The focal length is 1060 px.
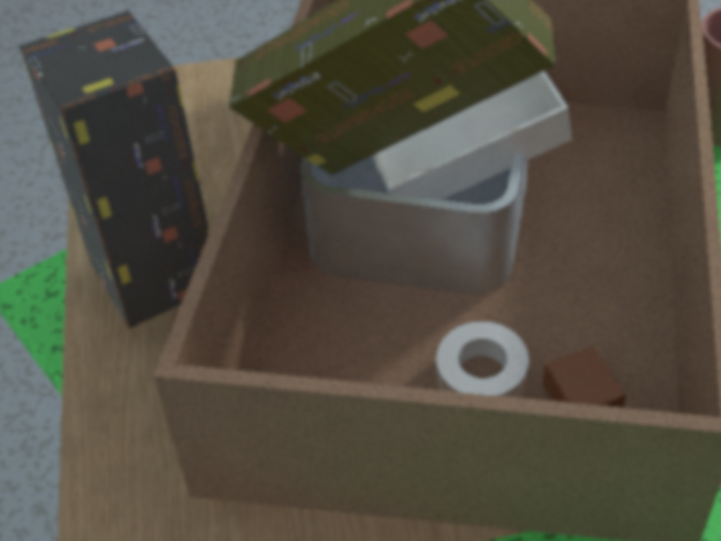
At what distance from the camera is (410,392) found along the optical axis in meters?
0.56

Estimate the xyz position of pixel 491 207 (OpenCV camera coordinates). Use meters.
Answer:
(0.085, -0.040, 0.686)

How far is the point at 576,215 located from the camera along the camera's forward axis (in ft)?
2.60

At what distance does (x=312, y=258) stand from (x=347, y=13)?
204 millimetres

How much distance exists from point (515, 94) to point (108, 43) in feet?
0.93

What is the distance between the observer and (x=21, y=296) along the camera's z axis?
2.541 feet

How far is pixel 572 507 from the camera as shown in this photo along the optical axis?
604 mm

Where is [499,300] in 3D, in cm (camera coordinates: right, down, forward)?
(9.7, 2.1, 74.2)

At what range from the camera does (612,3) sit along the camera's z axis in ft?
2.61

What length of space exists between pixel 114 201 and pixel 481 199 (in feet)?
0.91

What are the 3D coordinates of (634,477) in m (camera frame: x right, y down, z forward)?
(0.148, 0.111, 0.571)

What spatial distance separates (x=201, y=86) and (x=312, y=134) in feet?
0.84

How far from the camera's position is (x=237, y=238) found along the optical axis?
66.6 centimetres

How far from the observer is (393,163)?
751 millimetres

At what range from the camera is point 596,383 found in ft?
2.17

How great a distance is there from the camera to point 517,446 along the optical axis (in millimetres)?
567
